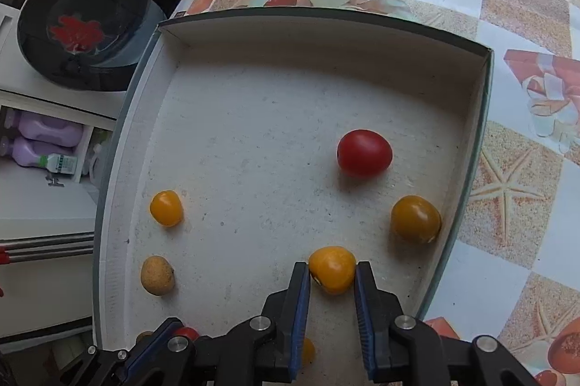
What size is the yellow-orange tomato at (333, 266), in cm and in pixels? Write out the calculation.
Physical span ≈ 2.2 cm
Edge pixels: (318, 249), (351, 286)
Span in pixels = √((351 − 318)² + (286 − 249)²) = 50 px
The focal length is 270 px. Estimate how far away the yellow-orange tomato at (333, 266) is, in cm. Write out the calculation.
Distance = focal length × physical span / span in pixels = 270 × 2.2 / 50 = 11.9 cm
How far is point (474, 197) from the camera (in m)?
0.12
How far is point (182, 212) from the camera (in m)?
0.15
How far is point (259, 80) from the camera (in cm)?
14.9
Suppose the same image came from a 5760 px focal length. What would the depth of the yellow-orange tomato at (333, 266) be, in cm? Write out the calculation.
Distance = focal length × physical span / span in pixels = 5760 × 2.2 / 50 = 253.4 cm
